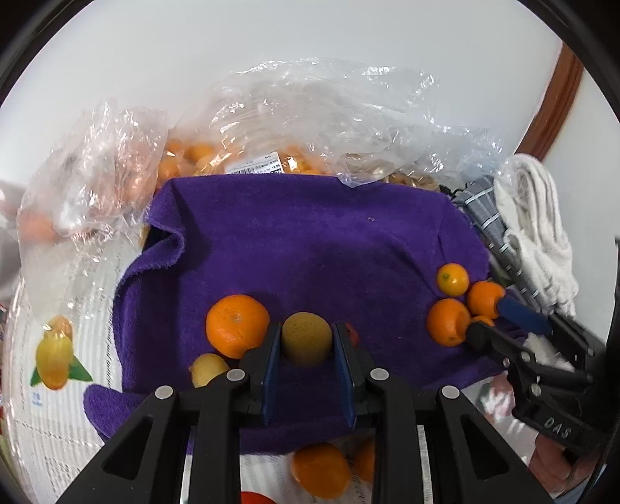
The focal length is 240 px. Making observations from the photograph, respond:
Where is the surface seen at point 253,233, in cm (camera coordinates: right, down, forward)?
(-4.7, -3.1, 20.3)

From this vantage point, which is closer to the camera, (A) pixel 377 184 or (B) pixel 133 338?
(B) pixel 133 338

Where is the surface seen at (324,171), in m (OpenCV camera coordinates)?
(0.017, -0.098, 0.228)

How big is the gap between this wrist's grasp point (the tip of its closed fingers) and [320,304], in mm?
47

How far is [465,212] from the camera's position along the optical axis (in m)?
0.295

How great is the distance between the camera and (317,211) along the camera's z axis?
9.07 inches

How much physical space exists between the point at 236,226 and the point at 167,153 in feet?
0.354

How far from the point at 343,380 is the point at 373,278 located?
131mm

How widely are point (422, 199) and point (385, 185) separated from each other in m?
0.053

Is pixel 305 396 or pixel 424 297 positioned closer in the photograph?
pixel 305 396

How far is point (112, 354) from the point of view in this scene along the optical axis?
120 millimetres

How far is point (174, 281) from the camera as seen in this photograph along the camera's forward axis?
15.5cm

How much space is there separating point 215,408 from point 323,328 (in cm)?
6.5

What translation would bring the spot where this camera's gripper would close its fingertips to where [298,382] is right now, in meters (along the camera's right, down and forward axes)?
(-0.005, 0.037, 0.009)

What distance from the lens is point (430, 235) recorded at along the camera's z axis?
240mm

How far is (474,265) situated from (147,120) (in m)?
0.381

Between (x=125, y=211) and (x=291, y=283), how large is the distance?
0.157 meters

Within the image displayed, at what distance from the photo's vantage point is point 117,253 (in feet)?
0.543

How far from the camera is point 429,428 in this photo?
62 mm

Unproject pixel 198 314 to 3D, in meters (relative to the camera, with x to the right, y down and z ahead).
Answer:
(-0.076, 0.032, 0.152)

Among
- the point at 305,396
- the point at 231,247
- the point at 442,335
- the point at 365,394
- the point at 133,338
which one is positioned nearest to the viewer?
the point at 365,394

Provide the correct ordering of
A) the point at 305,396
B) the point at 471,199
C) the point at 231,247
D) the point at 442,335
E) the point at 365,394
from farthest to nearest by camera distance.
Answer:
1. the point at 471,199
2. the point at 231,247
3. the point at 442,335
4. the point at 305,396
5. the point at 365,394

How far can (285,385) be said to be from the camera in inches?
5.36

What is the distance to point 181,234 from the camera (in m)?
0.152

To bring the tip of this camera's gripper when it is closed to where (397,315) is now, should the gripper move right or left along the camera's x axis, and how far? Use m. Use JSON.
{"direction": "right", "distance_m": 0.074}

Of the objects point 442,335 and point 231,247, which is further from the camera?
point 231,247

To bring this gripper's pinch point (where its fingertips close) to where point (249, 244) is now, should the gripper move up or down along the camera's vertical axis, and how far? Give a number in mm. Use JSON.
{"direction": "up", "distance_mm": 55}
